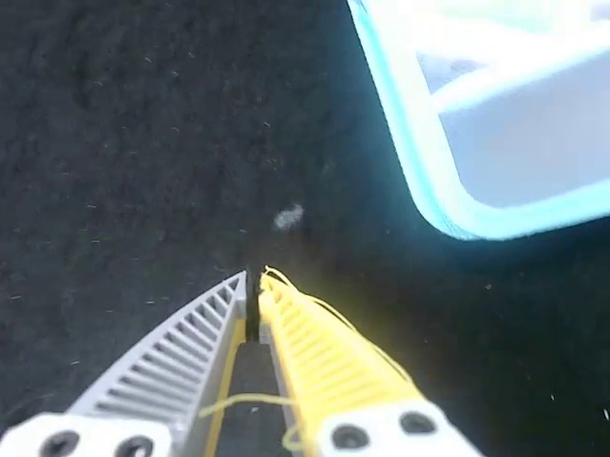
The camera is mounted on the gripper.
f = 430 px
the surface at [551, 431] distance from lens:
15 cm
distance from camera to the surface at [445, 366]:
16 cm
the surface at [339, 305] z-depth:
17 cm
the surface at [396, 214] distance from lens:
17 cm
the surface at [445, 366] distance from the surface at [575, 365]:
5 cm
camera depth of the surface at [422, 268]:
17 cm
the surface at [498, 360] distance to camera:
16 cm
